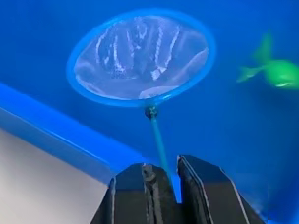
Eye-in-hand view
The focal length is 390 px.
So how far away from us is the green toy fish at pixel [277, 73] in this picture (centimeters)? 21.3 centimeters
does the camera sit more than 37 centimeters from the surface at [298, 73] no
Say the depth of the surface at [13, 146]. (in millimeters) 231 millimeters
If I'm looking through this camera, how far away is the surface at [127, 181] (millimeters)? 75 millimeters
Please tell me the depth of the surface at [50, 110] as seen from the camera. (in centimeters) 16.1 centimeters
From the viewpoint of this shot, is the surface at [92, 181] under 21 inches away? yes
